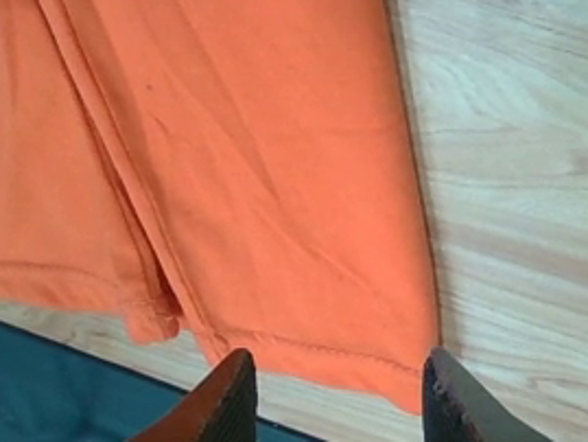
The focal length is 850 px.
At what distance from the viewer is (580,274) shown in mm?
222

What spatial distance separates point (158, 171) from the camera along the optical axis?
27.1cm

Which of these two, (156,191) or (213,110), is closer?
(213,110)

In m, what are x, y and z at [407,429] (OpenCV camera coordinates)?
(0.042, 0.077, 0.306)

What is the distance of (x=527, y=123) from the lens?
0.662 ft

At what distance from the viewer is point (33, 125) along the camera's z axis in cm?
28.3

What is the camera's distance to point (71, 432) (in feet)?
1.44

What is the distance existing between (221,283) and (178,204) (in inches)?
1.27

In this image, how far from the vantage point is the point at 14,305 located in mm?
389

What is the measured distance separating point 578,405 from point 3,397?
31.2cm

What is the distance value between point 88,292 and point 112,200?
61 mm

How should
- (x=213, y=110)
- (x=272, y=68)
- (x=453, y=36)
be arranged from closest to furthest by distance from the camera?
(x=453, y=36) → (x=272, y=68) → (x=213, y=110)

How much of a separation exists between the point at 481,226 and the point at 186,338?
5.90 inches

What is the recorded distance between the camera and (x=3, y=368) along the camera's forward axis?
0.43 metres

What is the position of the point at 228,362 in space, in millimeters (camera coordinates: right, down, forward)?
(-11, 23, 138)

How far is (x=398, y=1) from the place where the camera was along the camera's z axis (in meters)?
0.20

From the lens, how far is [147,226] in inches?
11.17

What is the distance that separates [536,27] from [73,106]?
147mm

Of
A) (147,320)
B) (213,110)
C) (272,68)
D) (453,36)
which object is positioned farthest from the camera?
(147,320)

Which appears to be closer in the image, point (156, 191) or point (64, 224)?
point (156, 191)

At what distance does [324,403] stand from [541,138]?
6.14 inches

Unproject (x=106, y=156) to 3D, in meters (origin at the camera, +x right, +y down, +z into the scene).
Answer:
(-0.060, -0.020, 0.276)
